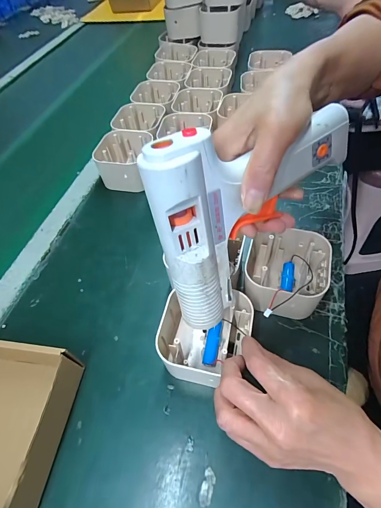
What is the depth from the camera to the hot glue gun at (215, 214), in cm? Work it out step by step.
Edge pixels: (141, 180), (349, 122)
True span parallel to the image plane ≈ 18.0 cm
Apparent span = √((349 - 141)² + (180 - 122)²) = 216 px
Focal length ≈ 290 px
Depth = focal length × true span / apparent span = 290 × 18.0 / 216 = 24.2 cm
